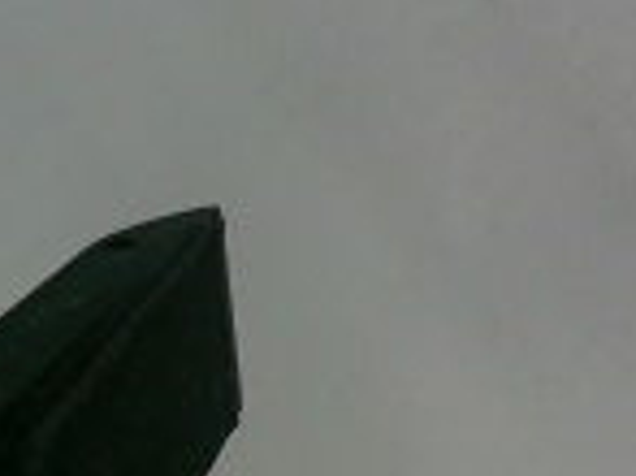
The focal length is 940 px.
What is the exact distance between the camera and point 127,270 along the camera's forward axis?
8.7cm

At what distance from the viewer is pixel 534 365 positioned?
232 millimetres

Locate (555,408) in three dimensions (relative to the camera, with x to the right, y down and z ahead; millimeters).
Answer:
(60, 43, 232)

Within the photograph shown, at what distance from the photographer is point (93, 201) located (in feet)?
0.863

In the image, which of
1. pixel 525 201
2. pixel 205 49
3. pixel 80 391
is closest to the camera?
pixel 80 391

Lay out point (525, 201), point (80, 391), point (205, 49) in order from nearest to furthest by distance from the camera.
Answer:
point (80, 391), point (525, 201), point (205, 49)

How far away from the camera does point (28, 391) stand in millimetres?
71

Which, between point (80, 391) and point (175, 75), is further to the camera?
point (175, 75)

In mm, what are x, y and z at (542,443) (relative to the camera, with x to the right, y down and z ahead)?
(57, 52, 234)

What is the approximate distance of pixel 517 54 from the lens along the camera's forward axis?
0.225m

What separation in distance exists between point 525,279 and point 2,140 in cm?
14.1

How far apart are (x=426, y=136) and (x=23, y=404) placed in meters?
0.174

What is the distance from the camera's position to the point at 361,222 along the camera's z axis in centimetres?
24.2

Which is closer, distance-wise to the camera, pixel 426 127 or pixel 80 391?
pixel 80 391

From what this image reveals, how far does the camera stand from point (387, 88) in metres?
0.236

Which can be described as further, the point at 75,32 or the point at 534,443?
the point at 75,32

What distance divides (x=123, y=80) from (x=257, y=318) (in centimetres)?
7.0

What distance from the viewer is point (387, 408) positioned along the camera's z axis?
0.804ft

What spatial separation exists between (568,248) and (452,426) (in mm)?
54

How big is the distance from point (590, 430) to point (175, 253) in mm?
168

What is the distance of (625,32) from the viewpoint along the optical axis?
0.711 feet

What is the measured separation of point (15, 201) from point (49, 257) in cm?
1.7

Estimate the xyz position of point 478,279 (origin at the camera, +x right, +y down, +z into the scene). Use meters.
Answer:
(0.040, 0.010, 0.234)
